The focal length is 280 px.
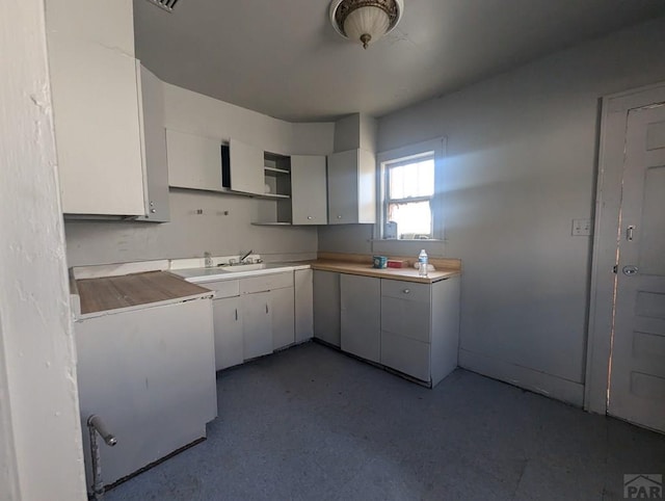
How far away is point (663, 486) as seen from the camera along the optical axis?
1.39 meters

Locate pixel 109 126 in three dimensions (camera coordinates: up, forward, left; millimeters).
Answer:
(638, 1459, 1146)

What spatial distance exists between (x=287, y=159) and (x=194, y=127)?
1.01m

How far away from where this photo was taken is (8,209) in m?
0.28

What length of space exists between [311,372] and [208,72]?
2.66 m

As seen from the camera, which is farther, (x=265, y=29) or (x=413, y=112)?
(x=413, y=112)

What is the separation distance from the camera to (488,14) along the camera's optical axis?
1.65 metres

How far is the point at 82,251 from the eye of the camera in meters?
2.12

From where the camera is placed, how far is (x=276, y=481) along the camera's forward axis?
1.43 m

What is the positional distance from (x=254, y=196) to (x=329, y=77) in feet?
4.75

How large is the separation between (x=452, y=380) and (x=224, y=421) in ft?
5.85

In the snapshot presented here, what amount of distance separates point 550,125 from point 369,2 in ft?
5.06

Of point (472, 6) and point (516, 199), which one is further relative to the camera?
point (516, 199)

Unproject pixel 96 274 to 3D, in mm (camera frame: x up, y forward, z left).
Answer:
(-188, 2180, 1816)

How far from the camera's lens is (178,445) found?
1.60m

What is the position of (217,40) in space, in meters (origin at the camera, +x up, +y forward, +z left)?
(1.42, 1.91, 0.77)

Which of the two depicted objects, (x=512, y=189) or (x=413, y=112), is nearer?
(x=512, y=189)

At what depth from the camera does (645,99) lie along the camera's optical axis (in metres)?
1.72

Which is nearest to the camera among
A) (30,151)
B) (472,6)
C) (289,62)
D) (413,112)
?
(30,151)

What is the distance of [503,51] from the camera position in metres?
1.99

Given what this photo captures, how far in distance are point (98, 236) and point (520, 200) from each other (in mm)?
3276

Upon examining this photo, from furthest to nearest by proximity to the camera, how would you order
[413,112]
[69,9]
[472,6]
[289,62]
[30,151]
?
[413,112]
[289,62]
[472,6]
[69,9]
[30,151]

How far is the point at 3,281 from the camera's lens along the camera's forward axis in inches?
11.2
